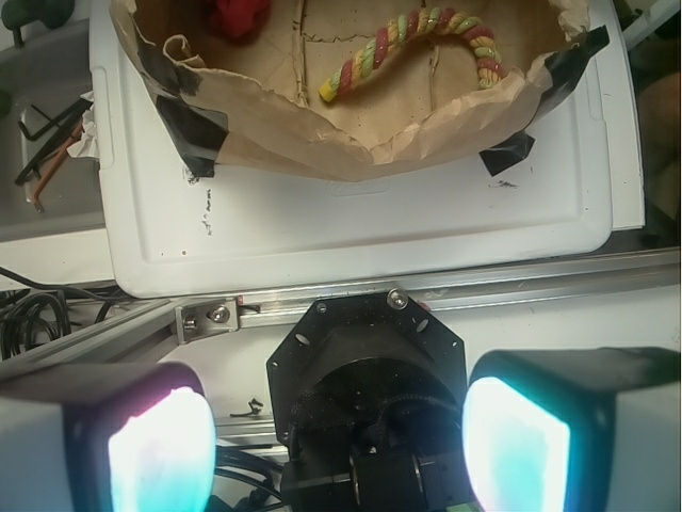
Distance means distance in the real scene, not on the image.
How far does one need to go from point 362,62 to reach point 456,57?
0.277ft

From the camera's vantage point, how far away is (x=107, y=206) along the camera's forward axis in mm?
284

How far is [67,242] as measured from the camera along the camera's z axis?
11.76 inches

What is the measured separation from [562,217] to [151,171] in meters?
0.330

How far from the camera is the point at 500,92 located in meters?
0.146

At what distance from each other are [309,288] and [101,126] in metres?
0.221

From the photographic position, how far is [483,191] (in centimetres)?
26.8

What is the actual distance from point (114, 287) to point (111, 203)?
0.234 feet

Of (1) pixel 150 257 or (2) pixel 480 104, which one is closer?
(2) pixel 480 104

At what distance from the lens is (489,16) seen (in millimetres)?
265

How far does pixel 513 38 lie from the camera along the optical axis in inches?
10.37

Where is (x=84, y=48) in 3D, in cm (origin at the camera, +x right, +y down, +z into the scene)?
(-21.9, -19.3, 29.7)

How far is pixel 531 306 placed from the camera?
0.266 metres

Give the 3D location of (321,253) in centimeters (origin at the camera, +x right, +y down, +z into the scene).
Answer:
(-0.2, -0.5, 27.5)

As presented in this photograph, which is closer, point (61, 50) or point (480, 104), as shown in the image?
point (480, 104)

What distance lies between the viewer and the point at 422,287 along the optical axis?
270mm

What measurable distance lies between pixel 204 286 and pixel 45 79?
0.832 feet

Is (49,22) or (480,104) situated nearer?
(480,104)

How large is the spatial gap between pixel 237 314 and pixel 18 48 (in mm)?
341

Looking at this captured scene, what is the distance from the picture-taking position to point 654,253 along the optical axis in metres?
0.260

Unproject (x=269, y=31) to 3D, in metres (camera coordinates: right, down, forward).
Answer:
(-0.044, -0.183, 0.273)
